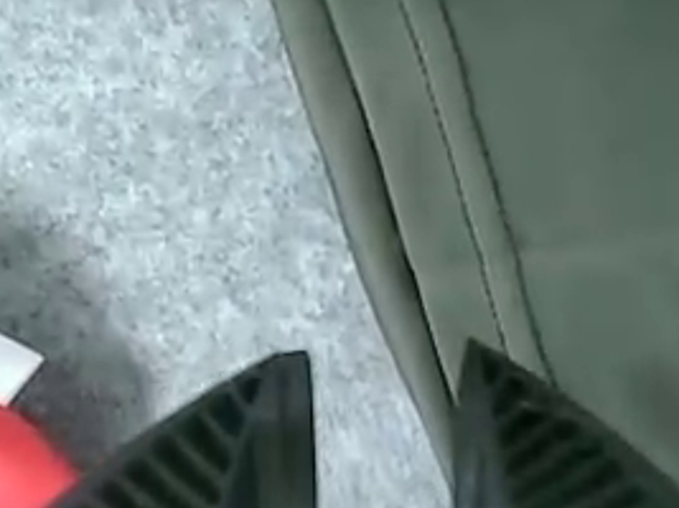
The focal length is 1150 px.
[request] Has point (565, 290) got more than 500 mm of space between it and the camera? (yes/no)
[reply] no
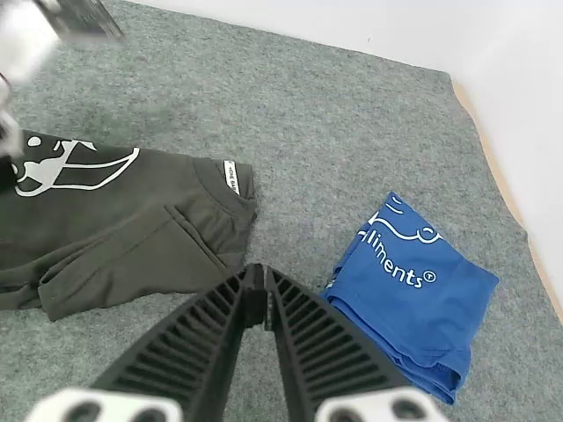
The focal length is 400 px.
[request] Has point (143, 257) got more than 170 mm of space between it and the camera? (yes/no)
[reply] yes
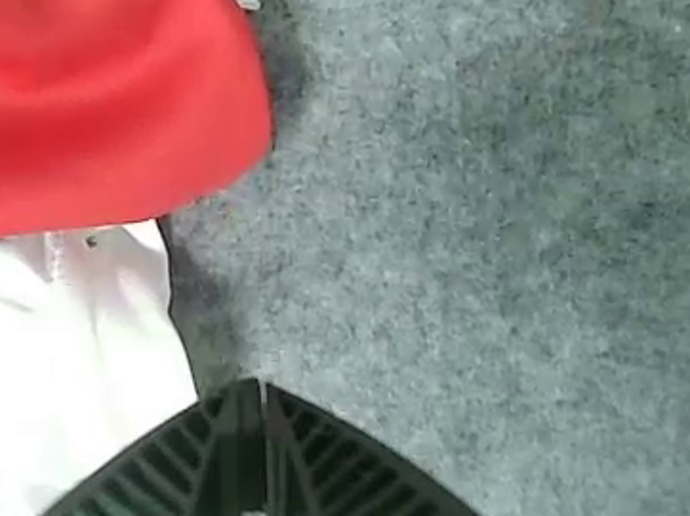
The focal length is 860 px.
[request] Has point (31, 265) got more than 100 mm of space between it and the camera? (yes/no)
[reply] yes
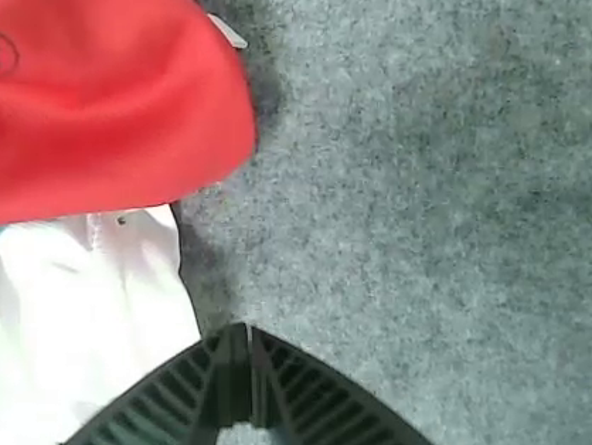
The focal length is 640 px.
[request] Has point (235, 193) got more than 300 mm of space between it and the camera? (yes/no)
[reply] no
